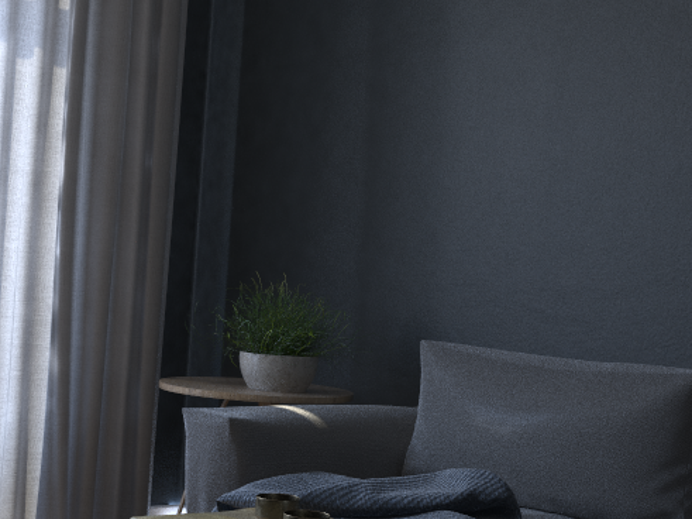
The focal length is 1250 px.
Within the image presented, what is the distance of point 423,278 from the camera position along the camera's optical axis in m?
3.86

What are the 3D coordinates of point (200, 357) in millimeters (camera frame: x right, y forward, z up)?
(-539, 4610, -364)

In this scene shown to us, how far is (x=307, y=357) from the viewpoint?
3663mm

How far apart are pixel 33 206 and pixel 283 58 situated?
41.0 inches

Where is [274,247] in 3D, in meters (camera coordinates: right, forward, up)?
(-0.25, 4.36, 0.04)

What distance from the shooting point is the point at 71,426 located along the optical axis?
162 inches

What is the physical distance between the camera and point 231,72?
181 inches

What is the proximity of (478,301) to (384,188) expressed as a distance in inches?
20.8

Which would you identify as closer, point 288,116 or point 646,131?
point 646,131

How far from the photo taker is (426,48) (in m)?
3.91

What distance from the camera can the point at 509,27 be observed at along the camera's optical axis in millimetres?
3688

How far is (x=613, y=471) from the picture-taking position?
2903mm

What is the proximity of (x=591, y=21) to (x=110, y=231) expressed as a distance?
1684mm

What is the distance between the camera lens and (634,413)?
9.52 ft

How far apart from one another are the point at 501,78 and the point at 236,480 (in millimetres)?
1432

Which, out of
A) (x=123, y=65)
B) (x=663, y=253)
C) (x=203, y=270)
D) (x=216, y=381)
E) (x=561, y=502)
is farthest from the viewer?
(x=203, y=270)

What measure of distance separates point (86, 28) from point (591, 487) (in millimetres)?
2208

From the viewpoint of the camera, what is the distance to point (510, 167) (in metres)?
3.65

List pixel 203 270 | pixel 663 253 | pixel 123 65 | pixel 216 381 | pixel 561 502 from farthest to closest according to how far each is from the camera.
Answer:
pixel 203 270 > pixel 123 65 > pixel 216 381 > pixel 663 253 > pixel 561 502

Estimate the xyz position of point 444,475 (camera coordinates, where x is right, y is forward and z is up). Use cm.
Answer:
(23, 294, -50)

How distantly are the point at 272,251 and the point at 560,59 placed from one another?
1.29 m

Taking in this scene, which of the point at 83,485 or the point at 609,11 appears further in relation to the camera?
the point at 83,485
